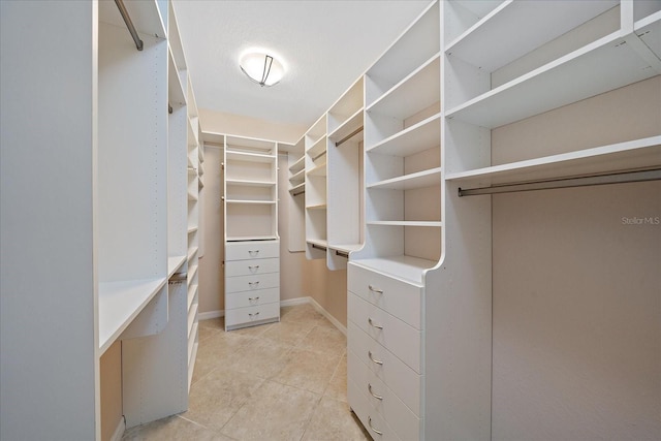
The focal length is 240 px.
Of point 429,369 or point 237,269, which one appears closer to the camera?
point 429,369

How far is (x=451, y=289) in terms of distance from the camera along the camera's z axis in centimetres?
117

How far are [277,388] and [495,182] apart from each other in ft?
6.81

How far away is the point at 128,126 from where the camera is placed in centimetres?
103

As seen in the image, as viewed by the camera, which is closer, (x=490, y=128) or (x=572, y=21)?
(x=572, y=21)

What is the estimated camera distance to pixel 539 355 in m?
1.15

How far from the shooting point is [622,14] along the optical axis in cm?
65

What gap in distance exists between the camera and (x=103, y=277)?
102cm

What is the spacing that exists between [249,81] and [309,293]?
295cm

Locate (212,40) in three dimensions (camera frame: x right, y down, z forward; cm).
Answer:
(-95, -145, 197)

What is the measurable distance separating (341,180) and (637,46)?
71.7 inches

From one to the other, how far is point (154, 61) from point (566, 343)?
2.18m

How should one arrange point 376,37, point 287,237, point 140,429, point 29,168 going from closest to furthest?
1. point 29,168
2. point 140,429
3. point 376,37
4. point 287,237

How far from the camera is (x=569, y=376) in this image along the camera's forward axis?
3.46 feet

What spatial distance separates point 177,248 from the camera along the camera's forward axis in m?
1.62

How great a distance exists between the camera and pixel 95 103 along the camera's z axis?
1.70 feet

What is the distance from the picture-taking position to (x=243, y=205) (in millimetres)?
3398

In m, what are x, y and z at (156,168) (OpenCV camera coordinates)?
(-0.75, -0.22, 1.06)

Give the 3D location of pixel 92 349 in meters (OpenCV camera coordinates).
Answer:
(-0.50, 0.27, 0.51)

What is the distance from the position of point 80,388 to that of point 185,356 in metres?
1.37

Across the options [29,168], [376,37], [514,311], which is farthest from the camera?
[376,37]

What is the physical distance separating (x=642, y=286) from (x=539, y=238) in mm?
341
